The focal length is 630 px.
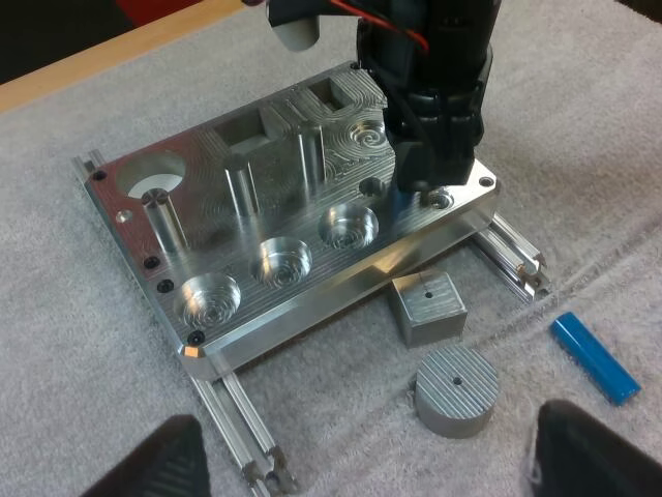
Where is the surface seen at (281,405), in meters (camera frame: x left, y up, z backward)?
(0.040, -0.093, -0.407)

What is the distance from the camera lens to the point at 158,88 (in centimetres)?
61.1

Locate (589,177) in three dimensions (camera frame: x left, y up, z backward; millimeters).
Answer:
(-200, 68, -518)

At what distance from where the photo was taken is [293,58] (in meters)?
0.633

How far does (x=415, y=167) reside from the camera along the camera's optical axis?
1.242ft

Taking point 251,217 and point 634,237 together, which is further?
point 634,237

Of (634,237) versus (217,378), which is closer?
(217,378)

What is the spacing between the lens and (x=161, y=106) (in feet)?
1.949

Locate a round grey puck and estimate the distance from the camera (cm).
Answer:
(455, 386), 37.9 cm

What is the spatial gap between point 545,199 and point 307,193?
0.197 m

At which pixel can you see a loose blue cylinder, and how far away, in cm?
[592,357], 40.4 cm

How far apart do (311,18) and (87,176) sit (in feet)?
0.881

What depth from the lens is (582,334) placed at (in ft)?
1.358

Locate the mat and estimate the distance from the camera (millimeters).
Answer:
(621, 155), 532 millimeters

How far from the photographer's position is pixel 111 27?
804 mm

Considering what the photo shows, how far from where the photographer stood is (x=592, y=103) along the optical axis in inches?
22.58

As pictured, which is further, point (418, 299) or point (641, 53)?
point (641, 53)

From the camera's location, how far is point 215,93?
60.3cm

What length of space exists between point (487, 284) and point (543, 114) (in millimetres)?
198

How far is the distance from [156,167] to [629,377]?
0.358m
